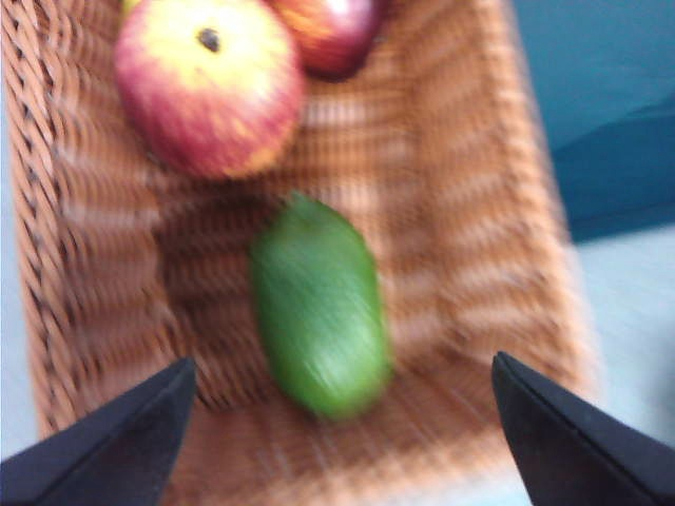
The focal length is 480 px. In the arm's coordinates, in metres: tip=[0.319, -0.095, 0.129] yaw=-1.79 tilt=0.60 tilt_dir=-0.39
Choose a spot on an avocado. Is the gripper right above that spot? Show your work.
Avocado: pixel (316, 311)
Spot straight below the gripper: (332, 367)
Error right in the picture ≈ -0.006 m
Error up in the picture ≈ 0.020 m
Picture right, in the arm's axes = (cos(yaw), sin(yaw)) = (cos(-1.79), sin(-1.79)) = (-0.217, -0.976)
Picture up, in the arm's axes = (-sin(yaw), cos(yaw)) = (0.976, -0.217)
Move = error right * picture right + error up * picture up = -0.006 * (-0.217, -0.976) + 0.020 * (0.976, -0.217) = (0.021, 0.002) m
New position = tip + move = (0.319, -0.095) + (0.021, 0.002) = (0.340, -0.093) m
Length of the move = sqrt(0.021^2 + 0.002^2) = 0.021 m
Lined up (within 0.02 m)? 0.021 >= 0.02, so no
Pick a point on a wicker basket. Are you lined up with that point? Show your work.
Wicker basket: pixel (42, 264)
Spot straight below the gripper: (332, 367)
Error right in the picture ≈ -0.097 m
Error up in the picture ≈ 0.035 m
Picture right, in the arm's axes = (cos(yaw), sin(yaw)) = (cos(-1.79), sin(-1.79)) = (-0.217, -0.976)
Picture up, in the arm's axes = (-sin(yaw), cos(yaw)) = (0.976, -0.217)
Move = error right * picture right + error up * picture up = -0.097 * (-0.217, -0.976) + 0.035 * (0.976, -0.217) = (0.055, 0.087) m
New position = tip + move = (0.319, -0.095) + (0.055, 0.087) = (0.374, -0.008) m
Length of the move = sqrt(0.055^2 + 0.087^2) = 0.103 m
Lined up (within 0.02 m)? 0.103 >= 0.02, so no
